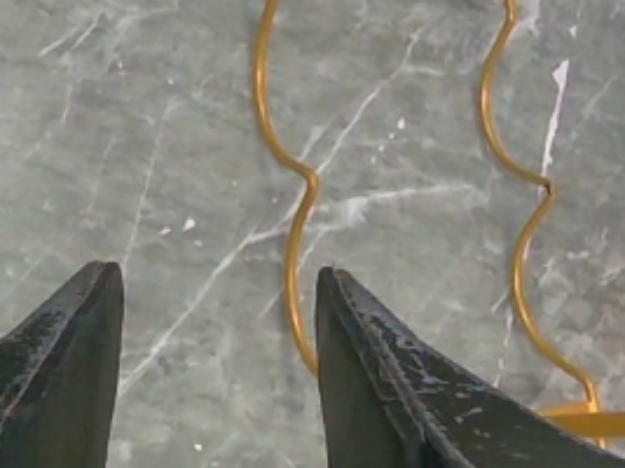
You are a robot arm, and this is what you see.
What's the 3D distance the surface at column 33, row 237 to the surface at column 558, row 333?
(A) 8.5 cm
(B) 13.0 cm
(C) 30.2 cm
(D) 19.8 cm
(C) 30.2 cm

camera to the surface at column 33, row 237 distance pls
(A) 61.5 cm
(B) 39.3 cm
(B) 39.3 cm

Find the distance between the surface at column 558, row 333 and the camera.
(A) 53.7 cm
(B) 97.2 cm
(A) 53.7 cm

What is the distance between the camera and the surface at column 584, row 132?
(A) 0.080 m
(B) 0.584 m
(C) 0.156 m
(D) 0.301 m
(B) 0.584 m

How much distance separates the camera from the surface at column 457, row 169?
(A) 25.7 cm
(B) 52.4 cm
(B) 52.4 cm

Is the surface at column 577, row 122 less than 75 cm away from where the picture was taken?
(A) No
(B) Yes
(B) Yes

